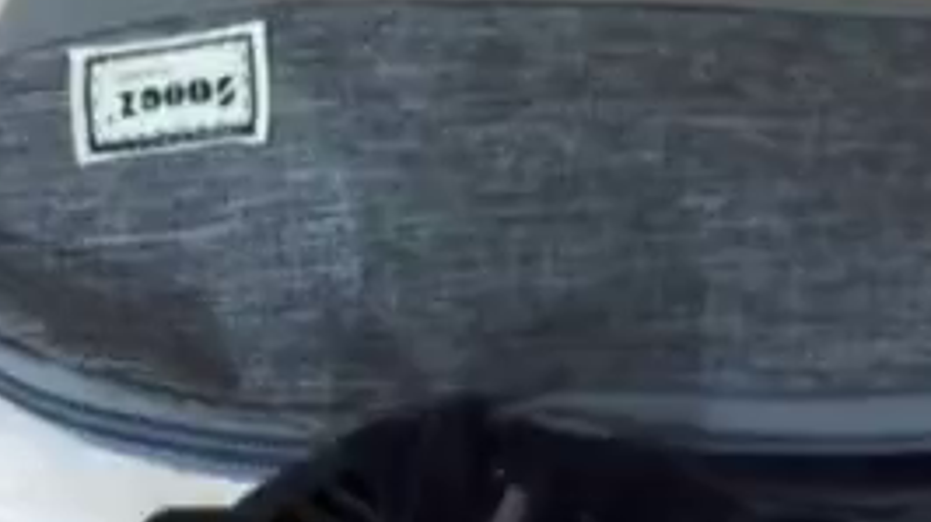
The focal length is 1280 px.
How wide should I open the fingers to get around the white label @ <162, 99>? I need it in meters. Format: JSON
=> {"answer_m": 0.020}
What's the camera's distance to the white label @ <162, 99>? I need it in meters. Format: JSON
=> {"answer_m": 0.222}
